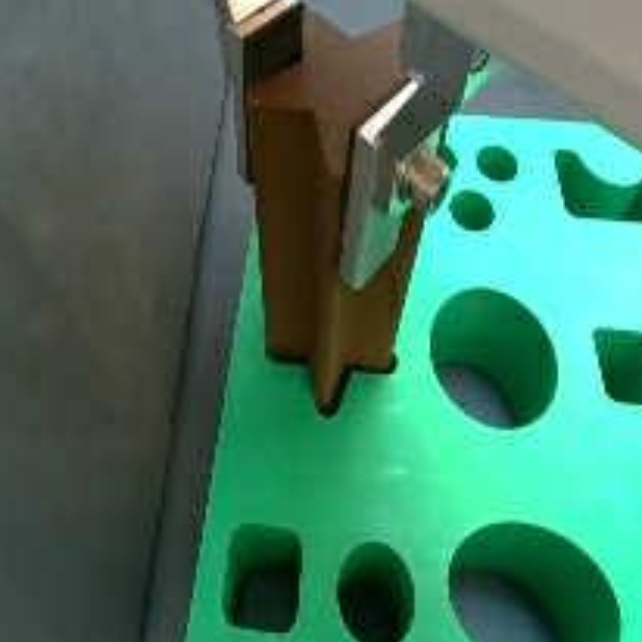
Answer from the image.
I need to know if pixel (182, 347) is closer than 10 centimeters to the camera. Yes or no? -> no
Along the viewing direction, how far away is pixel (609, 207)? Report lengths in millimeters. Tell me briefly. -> The range from the camera to pixel (609, 207) is 270 millimeters.
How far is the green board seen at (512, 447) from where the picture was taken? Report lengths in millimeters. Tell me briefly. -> In this image, the depth of the green board seen at (512, 447) is roughly 198 millimeters.
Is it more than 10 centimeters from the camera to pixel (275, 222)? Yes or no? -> yes
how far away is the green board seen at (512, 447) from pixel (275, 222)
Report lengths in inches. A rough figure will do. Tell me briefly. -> A string stretched from pixel (275, 222) to the green board seen at (512, 447) would measure 5 inches.
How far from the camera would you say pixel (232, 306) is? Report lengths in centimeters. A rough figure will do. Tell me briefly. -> From the viewpoint of this photo, pixel (232, 306) is 28 centimeters away.
